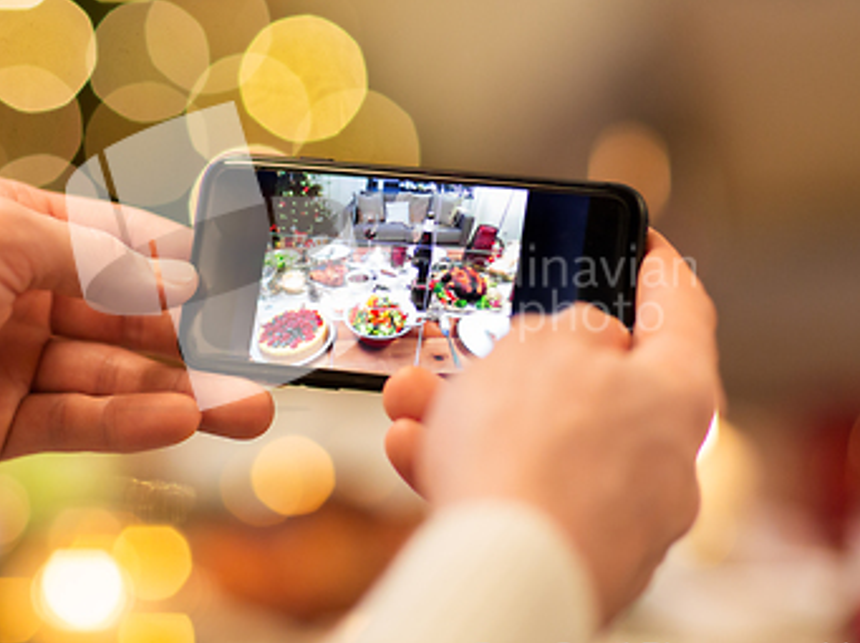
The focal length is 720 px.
What would a ruler say the smartphone is, lengthwise? Give it in centimeters. Return JSON.
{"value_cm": 14}
Find the true width of the smartphone. Give it in centimeters. Return JSON.
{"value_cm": 6}
Where along the depth axis is the smartphone, counting from the camera? Give it in centimeters. Return JSON.
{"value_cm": 23}
